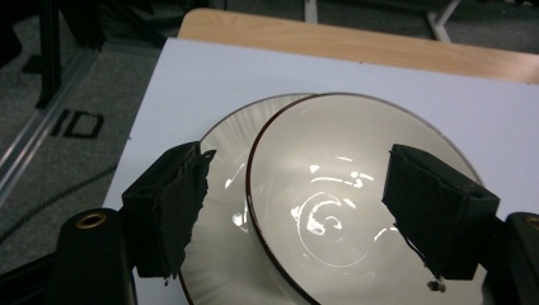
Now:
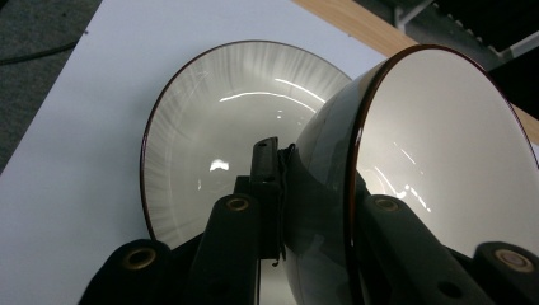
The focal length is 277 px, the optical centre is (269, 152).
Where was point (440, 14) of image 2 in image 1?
[482, 1]
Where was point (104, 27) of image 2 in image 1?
[142, 130]
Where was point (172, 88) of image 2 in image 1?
hidden
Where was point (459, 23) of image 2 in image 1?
[509, 1]
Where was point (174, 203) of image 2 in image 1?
[213, 267]
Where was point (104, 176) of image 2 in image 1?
hidden
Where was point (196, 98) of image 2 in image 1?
[218, 166]
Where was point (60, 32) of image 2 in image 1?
hidden
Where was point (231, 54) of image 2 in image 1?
[241, 119]
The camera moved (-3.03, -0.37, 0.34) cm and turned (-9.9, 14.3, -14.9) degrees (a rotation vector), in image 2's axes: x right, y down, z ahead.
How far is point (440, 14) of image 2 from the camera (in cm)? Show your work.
Same point in image 1: (482, 1)
Lens distortion: small
With the camera's turn undone = (482, 1) rotated by (9.9, -14.3, 14.9) degrees = (435, 14)
Parallax in x = 435 - 440 = -5 px, too small to triangulate
Depth by eye ≈ 204.3 cm
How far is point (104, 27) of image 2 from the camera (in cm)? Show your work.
Same point in image 1: (142, 130)
Lens distortion: small
With the camera's turn undone = (142, 130) rotated by (9.9, -14.3, 14.9) degrees = (57, 23)
Parallax in x = 57 - 104 = -47 px
Pixels from centre = 57 - 269 = -212 px
Depth = (focal length × move right - pixels from centre × move ahead) / parallax = (277 × (-3.03) - (-212) × 0.34) / (-47) = (-839.31 - (-72.08)) / (-47) = -767.23 / (-47) = 16.3 cm
